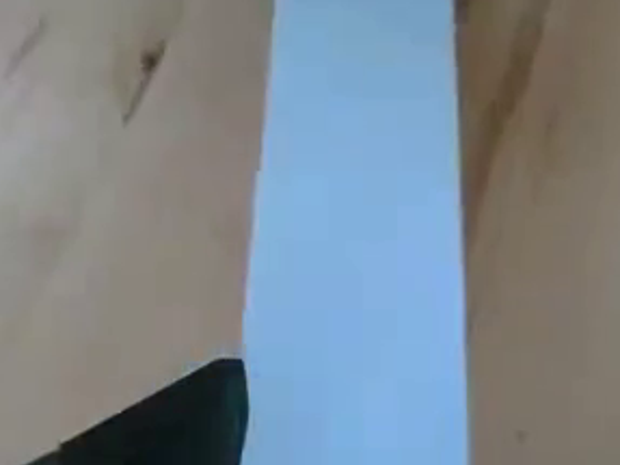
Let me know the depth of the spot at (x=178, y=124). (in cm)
About 25.5 cm from the camera.

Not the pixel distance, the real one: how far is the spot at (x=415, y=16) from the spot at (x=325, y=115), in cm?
I'd say 4.2 cm.

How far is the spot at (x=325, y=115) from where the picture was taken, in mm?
I'd say 181 mm.

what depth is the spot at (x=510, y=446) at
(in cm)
18.5 cm from the camera.

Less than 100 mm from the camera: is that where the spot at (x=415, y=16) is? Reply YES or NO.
NO

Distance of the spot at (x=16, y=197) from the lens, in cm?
Approximately 25.3 cm.

